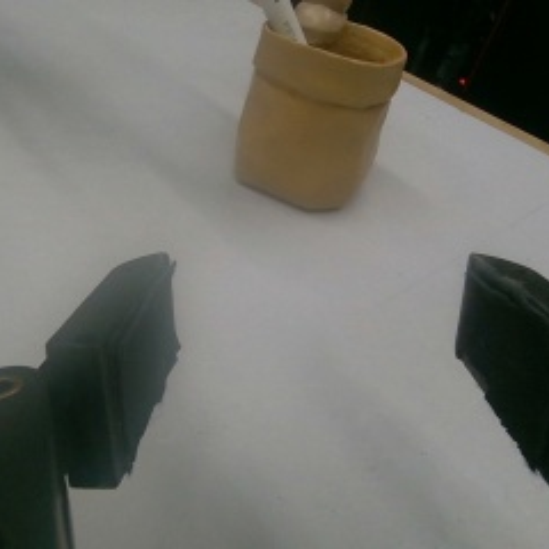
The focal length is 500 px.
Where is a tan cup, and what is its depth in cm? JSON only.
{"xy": [321, 90], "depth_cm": 21.3}
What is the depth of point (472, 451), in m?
0.164
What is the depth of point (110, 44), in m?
0.378
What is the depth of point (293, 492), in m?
0.139
